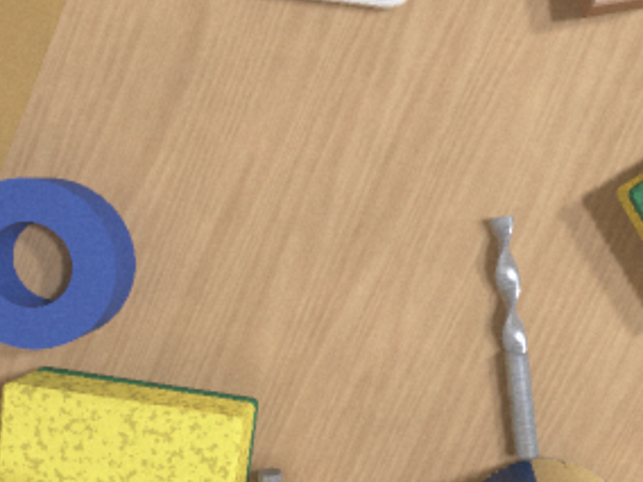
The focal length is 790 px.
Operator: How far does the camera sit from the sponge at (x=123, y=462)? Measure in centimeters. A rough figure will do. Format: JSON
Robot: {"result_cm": 30}
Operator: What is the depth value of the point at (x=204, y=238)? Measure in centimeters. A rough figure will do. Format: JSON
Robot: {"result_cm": 32}
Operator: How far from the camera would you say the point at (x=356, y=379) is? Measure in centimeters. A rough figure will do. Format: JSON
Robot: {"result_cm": 32}
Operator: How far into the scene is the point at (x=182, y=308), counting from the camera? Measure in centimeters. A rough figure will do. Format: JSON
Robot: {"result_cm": 33}
